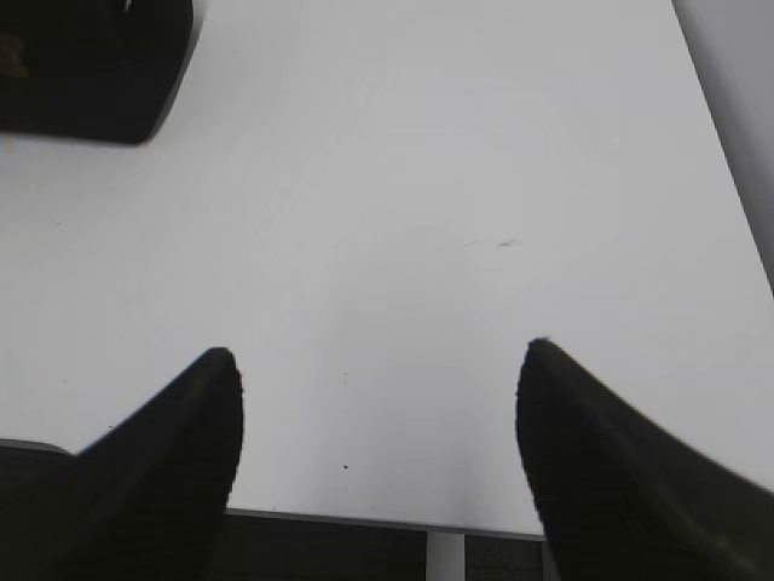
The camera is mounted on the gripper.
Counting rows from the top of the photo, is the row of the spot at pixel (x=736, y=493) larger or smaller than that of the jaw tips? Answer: larger
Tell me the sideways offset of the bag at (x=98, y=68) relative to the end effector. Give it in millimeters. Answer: 187 millimeters to the left
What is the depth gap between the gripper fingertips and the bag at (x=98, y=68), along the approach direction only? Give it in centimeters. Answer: around 33.2 centimeters
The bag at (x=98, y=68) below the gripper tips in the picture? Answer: no
